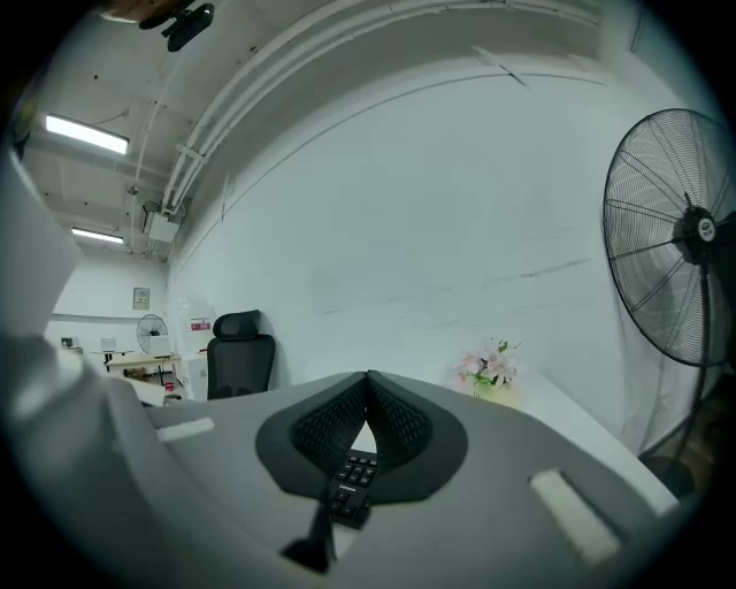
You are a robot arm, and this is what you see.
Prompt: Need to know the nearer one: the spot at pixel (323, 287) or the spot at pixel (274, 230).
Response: The spot at pixel (323, 287) is nearer the lens.

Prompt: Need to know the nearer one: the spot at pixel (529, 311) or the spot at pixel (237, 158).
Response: The spot at pixel (529, 311) is nearer the lens.

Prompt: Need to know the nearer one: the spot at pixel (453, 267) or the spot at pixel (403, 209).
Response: The spot at pixel (453, 267) is nearer the lens.

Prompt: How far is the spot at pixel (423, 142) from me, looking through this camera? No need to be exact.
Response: 59 cm or so.

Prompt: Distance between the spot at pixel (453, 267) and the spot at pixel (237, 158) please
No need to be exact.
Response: roughly 247 cm

